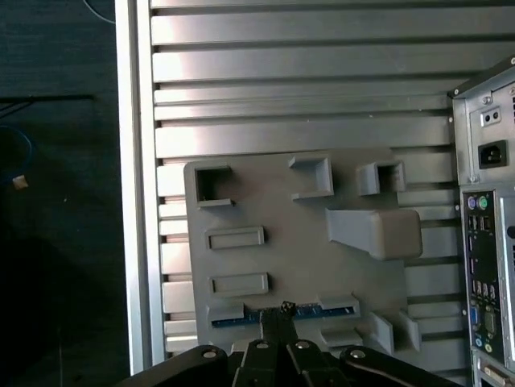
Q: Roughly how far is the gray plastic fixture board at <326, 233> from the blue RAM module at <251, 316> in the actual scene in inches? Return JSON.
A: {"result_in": 4.3}
